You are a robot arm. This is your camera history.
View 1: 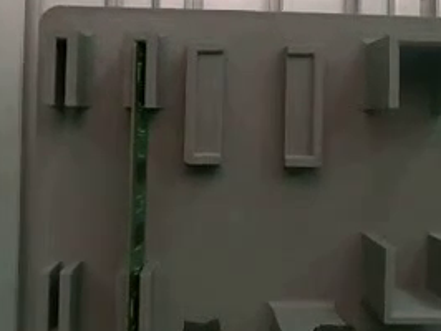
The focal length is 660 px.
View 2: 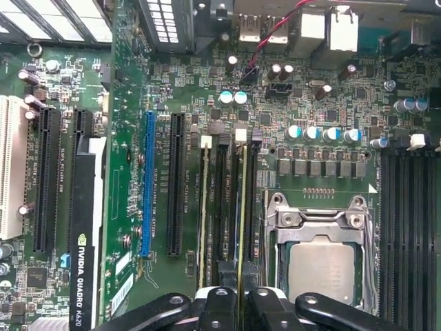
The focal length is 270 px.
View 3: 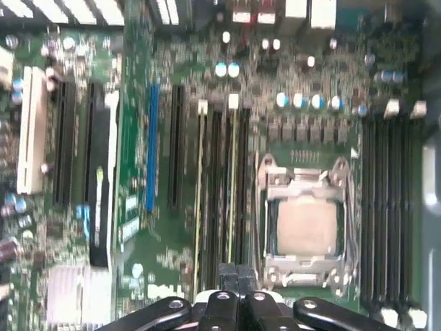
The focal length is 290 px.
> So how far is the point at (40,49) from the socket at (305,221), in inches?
Best guess: 9.2 inches.
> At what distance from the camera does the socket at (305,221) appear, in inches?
Around 8.2 inches.
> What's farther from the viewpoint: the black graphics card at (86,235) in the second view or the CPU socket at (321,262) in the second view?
The CPU socket is the more distant one.
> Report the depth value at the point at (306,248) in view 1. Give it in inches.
About 12.8 inches.
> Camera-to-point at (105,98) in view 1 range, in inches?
The camera is 12.5 inches from the point at (105,98) in view 1.
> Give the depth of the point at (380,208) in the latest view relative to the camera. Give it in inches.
I'd say 8.4 inches.
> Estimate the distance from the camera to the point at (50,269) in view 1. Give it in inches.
12.1 inches from the camera.
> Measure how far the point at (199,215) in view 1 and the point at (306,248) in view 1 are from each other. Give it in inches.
About 2.1 inches, straight-line.
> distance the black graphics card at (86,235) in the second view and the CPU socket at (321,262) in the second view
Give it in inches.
~5.6 inches
